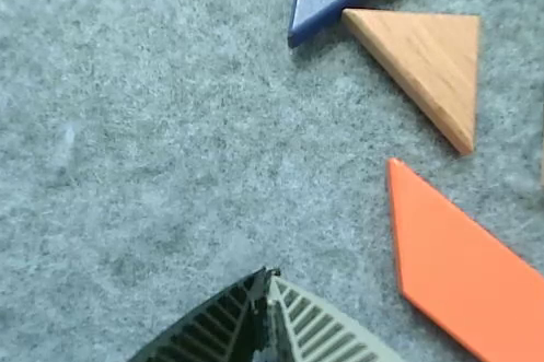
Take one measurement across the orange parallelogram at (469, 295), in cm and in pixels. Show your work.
True span ≈ 2.5 cm
Opposite edges: (443, 328), (509, 248)
Span in pixels = √((509 - 443)² + (328 - 248)²) = 104 px
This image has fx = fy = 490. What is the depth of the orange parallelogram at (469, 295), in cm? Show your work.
Depth = focal length × true span / span in pixels = 490 × 2.5 / 104 = 11.8 cm
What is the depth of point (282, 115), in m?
0.134
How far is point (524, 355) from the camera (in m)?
0.119
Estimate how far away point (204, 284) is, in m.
0.133
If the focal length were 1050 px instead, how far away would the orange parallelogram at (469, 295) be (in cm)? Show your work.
Depth = focal length × true span / span in pixels = 1050 × 2.5 / 104 = 25.2 cm
